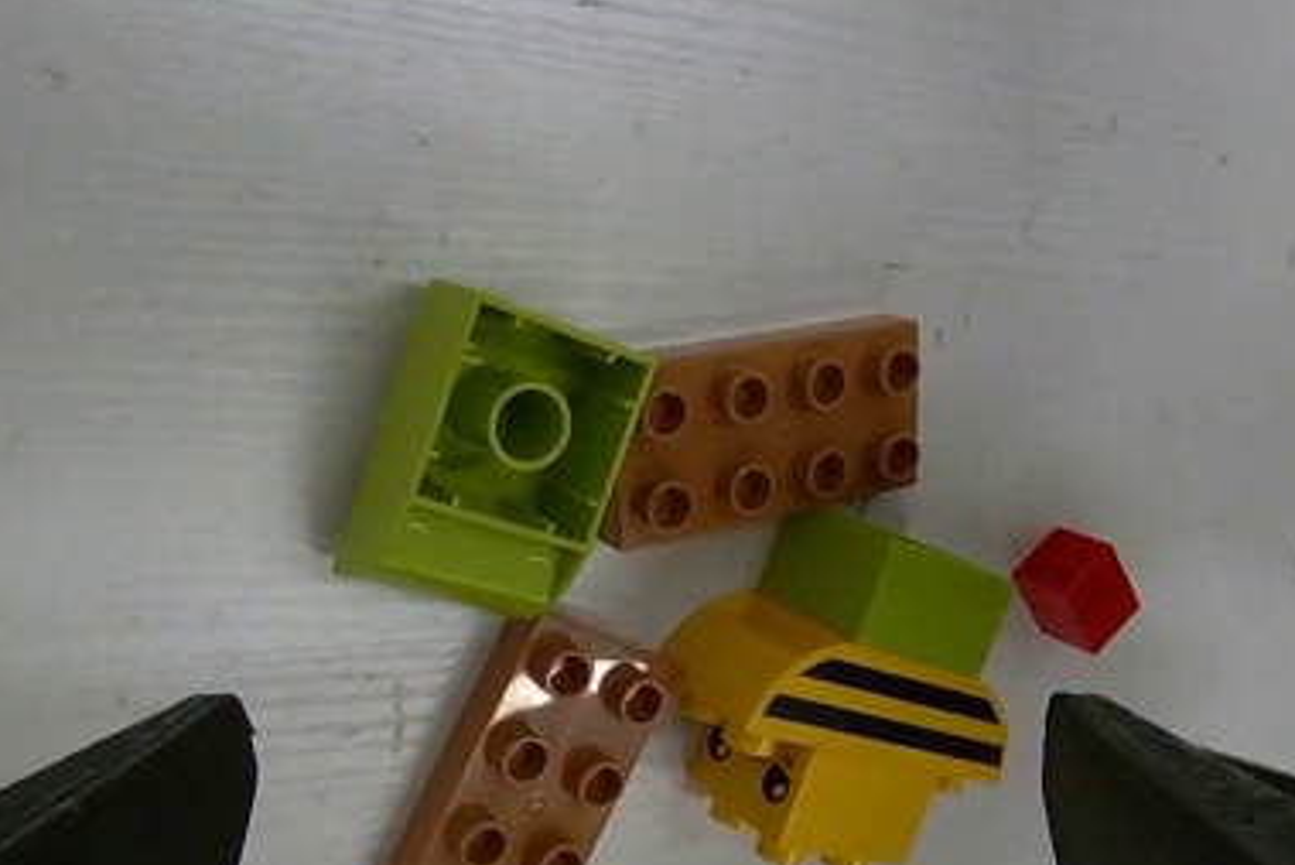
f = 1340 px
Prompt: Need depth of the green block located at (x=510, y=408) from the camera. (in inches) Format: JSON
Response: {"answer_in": 7.9}

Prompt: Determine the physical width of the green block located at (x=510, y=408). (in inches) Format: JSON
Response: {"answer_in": 1.4}

